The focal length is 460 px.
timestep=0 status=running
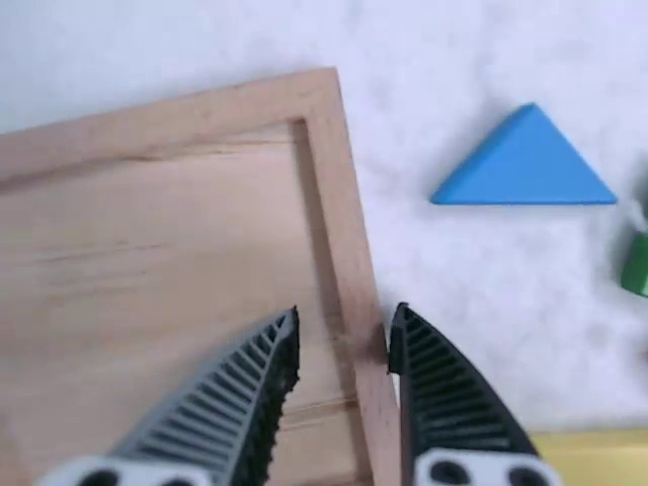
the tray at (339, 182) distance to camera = 11.5 cm
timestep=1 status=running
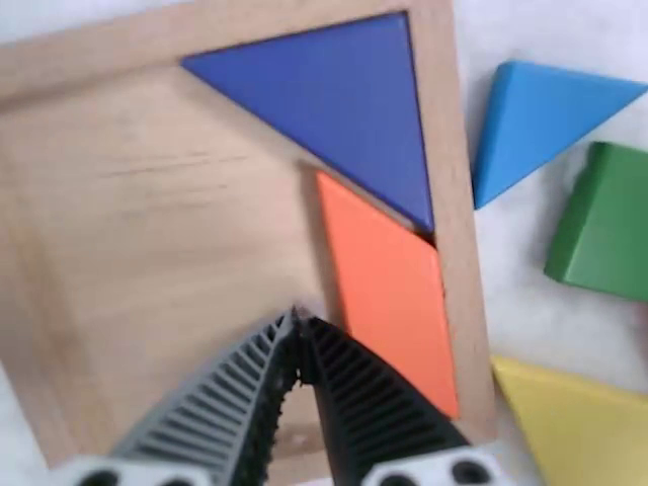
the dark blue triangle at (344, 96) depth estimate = 9.9 cm
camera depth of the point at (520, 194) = 11.7 cm
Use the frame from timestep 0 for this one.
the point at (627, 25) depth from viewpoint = 11.7 cm
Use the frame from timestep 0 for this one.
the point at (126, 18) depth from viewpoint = 10.9 cm
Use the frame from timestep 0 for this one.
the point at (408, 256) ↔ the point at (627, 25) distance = 8.2 cm
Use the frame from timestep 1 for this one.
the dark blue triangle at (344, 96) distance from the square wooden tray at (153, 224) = 5.5 cm
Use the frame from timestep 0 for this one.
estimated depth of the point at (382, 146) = 11.8 cm
